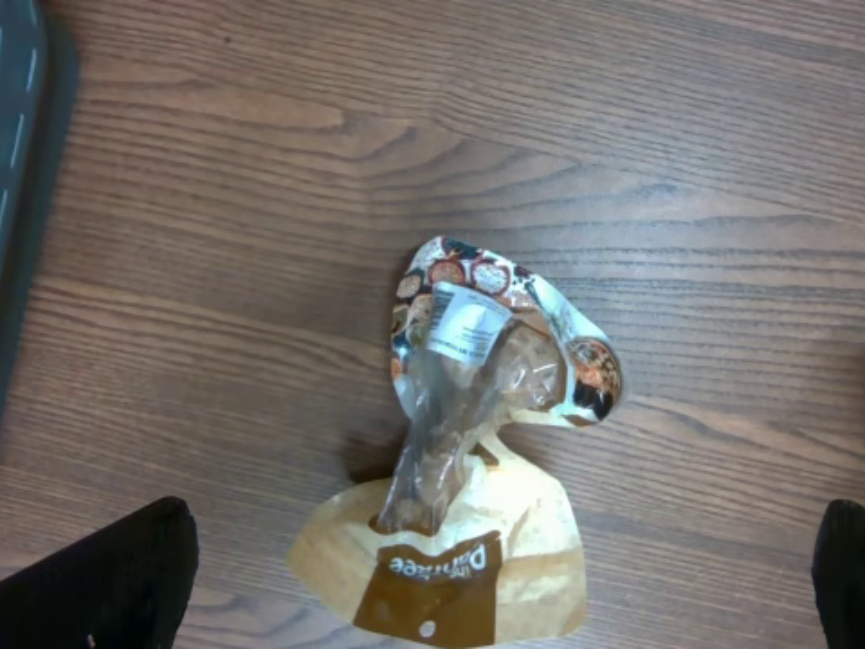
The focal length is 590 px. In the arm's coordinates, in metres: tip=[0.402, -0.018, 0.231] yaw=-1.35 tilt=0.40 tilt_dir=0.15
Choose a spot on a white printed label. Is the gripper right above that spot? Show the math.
White printed label: at (467, 321)
Where the gripper would land: (481, 373)
Error right in the picture ≈ -0.008 m
Error up in the picture ≈ 0.025 m
Picture right, in the arm's axes = (cos(yaw), sin(yaw)) = (cos(-1.35), sin(-1.35)) = (0.219, -0.976)
Picture up, in the arm's axes = (-sin(yaw), cos(yaw)) = (0.976, 0.219)
Move = error right · picture right + error up · picture up = -0.008 · (0.219, -0.976) + 0.025 · (0.976, 0.219) = (0.023, 0.013) m
Goal = tip + move = (0.402, -0.018) + (0.023, 0.013) = (0.425, -0.005) m
Length of the move = √(0.023² + 0.013²) = 0.026 m
Lined up (within 0.02 m)? 0.026 ≥ 0.02, so no
